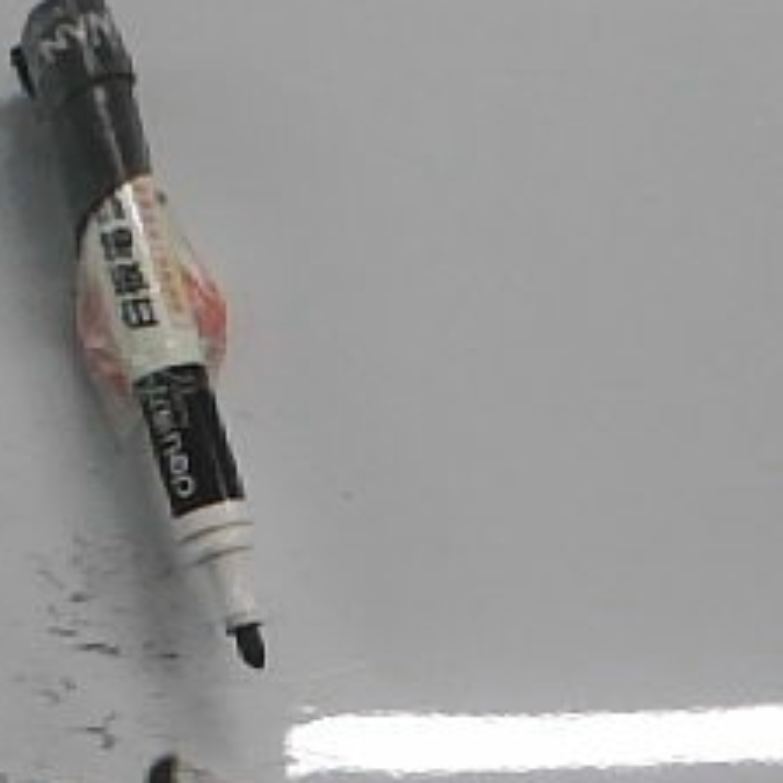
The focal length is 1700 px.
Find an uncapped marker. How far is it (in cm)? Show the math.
Pixel: (144, 321)
Opposite edges: (31, 9), (246, 567)
Apparent span = sqrt((246 - 31)^2 + (567 - 9)^2) = 598 px
True span: about 11.9 cm
Depth = focal length * true span / apparent span = 1700 * 11.9 / 598 = 33.8 cm
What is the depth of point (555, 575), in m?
0.339
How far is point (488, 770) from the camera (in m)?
0.331
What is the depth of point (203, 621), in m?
0.338
